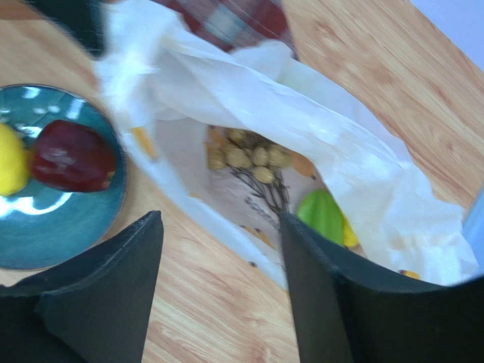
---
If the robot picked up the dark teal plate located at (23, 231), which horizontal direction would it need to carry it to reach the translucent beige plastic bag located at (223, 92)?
Right.
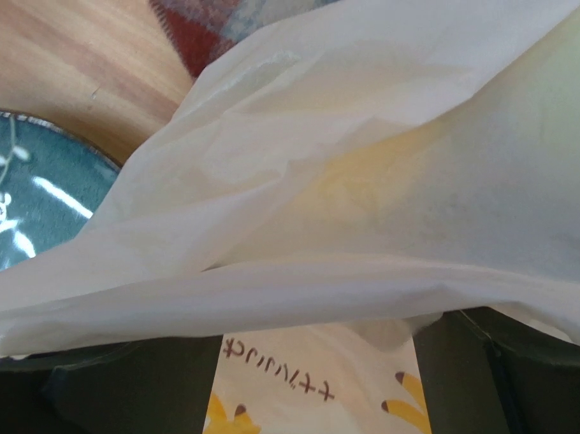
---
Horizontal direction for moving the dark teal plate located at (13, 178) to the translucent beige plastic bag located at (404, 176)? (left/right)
Right.
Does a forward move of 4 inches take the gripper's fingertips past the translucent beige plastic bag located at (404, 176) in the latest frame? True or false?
True.
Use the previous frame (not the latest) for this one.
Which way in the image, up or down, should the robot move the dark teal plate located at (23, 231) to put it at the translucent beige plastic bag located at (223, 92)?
Up.
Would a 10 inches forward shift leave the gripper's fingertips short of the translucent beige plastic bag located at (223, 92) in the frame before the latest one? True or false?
False.
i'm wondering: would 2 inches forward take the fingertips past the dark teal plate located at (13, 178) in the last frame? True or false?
False.
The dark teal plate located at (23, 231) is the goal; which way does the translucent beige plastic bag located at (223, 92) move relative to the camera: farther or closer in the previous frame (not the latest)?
Farther.
